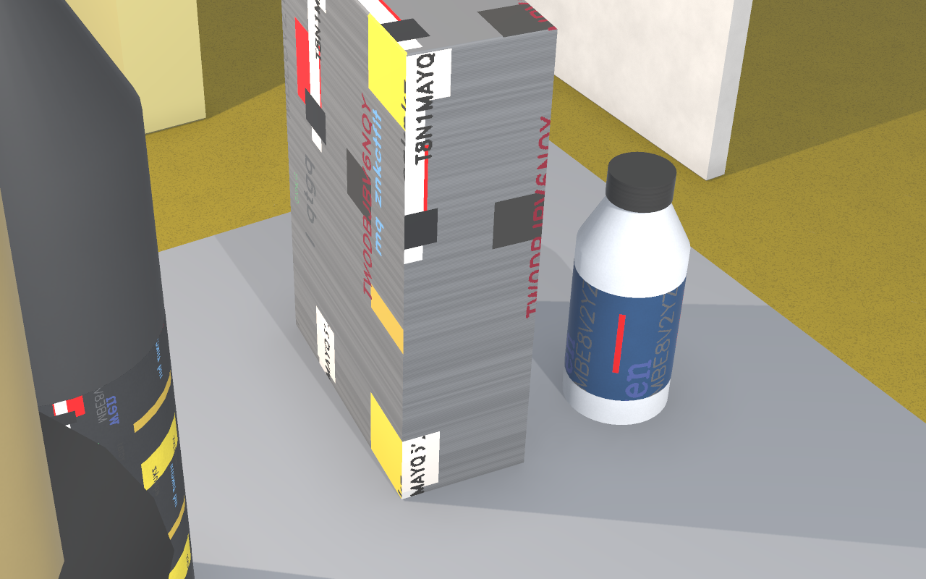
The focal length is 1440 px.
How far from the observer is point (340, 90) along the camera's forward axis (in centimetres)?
58.4

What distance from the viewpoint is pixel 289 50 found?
636 millimetres

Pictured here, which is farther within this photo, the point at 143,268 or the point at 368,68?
the point at 368,68

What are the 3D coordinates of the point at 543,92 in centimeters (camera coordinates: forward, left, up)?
(54.3, -3.1, 7.5)

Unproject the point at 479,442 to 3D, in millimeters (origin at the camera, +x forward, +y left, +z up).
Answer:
(636, -7, -68)

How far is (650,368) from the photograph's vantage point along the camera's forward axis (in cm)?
66.5

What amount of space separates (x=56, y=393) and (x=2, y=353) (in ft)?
0.522

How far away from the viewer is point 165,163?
2036mm

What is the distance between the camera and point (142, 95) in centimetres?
205.8

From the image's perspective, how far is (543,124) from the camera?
552 millimetres

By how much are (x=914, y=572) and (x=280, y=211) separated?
1422mm

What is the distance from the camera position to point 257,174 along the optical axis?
6.623 feet

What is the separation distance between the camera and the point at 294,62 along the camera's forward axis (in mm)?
634

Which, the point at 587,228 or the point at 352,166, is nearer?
the point at 352,166

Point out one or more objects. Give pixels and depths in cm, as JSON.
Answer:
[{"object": "bottle", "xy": [626, 295], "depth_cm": 63.7}]

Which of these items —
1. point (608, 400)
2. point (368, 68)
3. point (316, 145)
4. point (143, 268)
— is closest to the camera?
point (143, 268)

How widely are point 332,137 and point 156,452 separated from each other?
0.175m

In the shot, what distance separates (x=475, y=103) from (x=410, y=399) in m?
0.138
